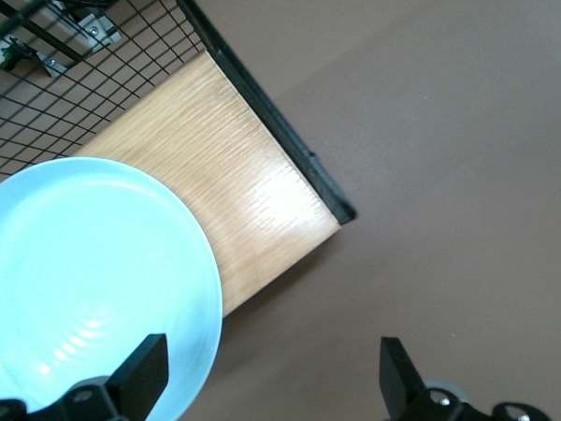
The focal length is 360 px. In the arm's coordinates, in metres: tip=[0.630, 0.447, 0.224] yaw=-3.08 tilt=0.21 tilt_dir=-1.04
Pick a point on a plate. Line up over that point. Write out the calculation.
Plate: at (108, 265)
Going straight down, the gripper lands at: (310, 283)
Error right in the picture ≈ -0.123 m
Error up in the picture ≈ 0.033 m
Picture right, in the arm's axes = (cos(yaw), sin(yaw)) = (cos(-3.08), sin(-3.08)) = (-0.998, -0.062)
Picture up, in the arm's axes = (-sin(yaw), cos(yaw)) = (0.062, -0.998)
Move = error right * picture right + error up * picture up = -0.123 * (-0.998, -0.062) + 0.033 * (0.062, -0.998) = (0.125, -0.025) m
Goal = tip + move = (0.630, 0.447) + (0.125, -0.025) = (0.755, 0.422) m
Distance to move = sqrt(0.125^2 + (-0.025)^2) = 0.127 m
Already lined up (within 0.02 m)? 0.127 >= 0.02, so no
